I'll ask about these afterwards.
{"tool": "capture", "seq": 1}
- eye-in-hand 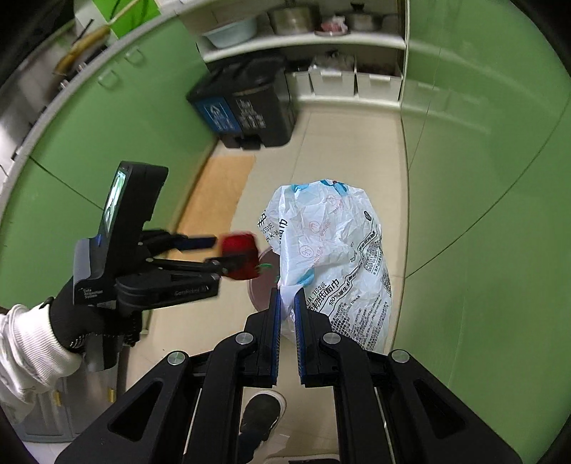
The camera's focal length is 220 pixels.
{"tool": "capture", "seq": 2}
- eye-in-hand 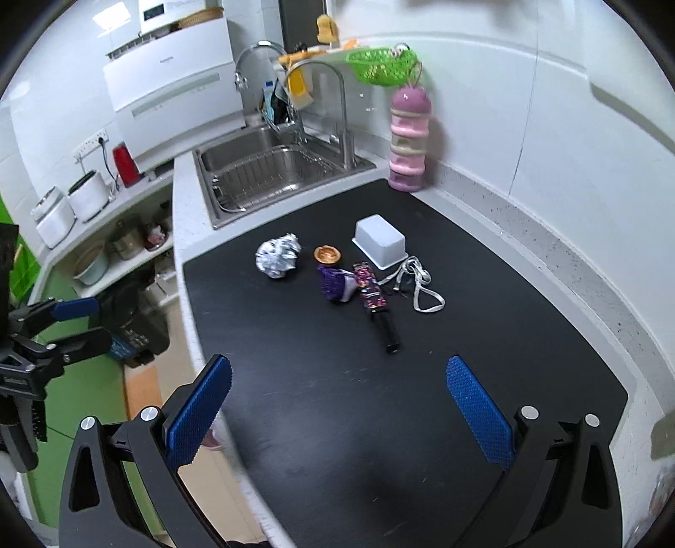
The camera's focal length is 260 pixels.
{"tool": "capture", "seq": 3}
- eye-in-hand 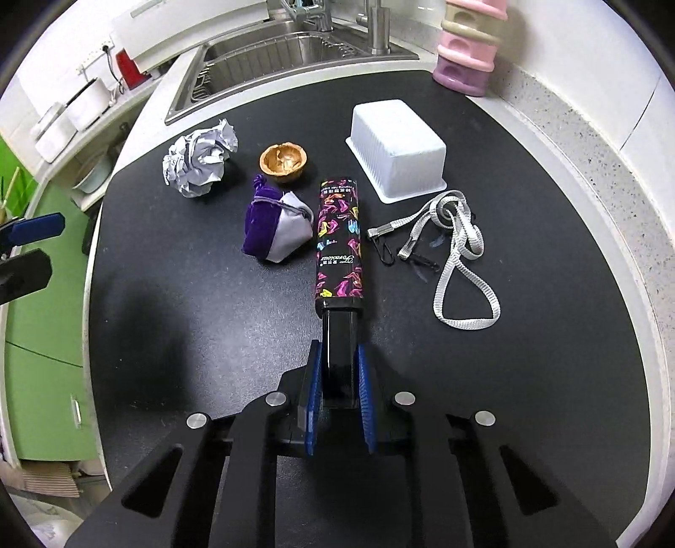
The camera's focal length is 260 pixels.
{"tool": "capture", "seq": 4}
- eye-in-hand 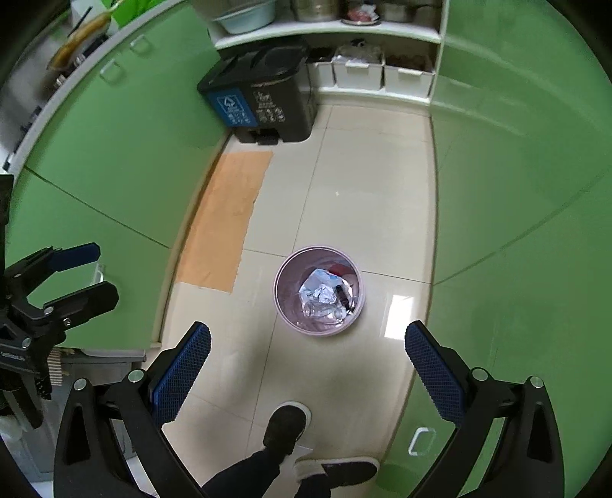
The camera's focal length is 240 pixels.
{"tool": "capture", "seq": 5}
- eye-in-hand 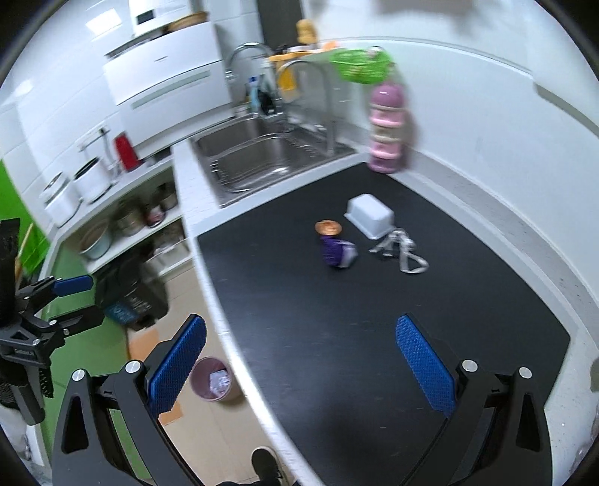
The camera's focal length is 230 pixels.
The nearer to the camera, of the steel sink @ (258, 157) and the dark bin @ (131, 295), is the steel sink.
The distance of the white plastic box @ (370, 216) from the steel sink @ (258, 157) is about 59.2 cm.
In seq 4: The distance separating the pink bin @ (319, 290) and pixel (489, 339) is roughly 48.4 cm.
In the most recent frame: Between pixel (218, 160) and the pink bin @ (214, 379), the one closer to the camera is pixel (218, 160).
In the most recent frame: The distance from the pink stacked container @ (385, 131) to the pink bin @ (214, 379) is 118.7 cm.
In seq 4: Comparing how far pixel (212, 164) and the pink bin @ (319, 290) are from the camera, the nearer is the pink bin @ (319, 290).
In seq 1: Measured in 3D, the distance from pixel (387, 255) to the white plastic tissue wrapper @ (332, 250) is 62.0 cm.
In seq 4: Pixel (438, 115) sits 67.2 cm from the camera.
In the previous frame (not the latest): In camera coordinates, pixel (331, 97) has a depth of 90.9 cm.
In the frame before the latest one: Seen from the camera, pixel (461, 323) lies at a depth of 37.5 cm.
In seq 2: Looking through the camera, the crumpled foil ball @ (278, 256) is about 33.7 cm away.
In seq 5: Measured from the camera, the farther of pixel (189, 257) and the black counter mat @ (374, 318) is pixel (189, 257).
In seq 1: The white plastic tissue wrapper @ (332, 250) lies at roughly 12.8 cm from the camera.
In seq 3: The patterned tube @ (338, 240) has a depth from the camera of 12.9 cm.
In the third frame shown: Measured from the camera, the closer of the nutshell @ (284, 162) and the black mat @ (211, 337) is the black mat.
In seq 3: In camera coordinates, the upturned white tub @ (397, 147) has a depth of 13.5 cm.
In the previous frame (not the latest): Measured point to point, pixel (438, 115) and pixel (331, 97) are 50.1 cm apart.
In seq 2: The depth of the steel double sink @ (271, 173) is 77.0 cm.
